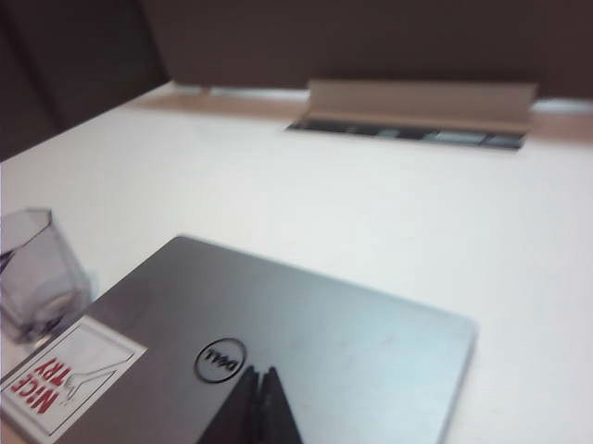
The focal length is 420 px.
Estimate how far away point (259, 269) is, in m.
0.40
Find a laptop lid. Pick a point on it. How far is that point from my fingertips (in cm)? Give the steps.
Where the fingertips would meet: pixel (262, 384), depth ~ 9.6 cm
Laptop lid: pixel (307, 325), depth ~ 33.8 cm
Forward = object depth - fingertip depth = 33.8 - 9.6 = 24.2 cm
Right of the fingertips ~ 1.3 cm
Down from the fingertips ~ 4.7 cm
Distance = sqrt(forward**2 + right**2 + down**2) = sqrt(24.2**2 + 1.3**2 + 4.7**2) = 24.7 cm
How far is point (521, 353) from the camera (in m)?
0.31
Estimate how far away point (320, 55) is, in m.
0.76
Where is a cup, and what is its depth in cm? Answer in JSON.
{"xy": [36, 272], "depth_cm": 37.0}
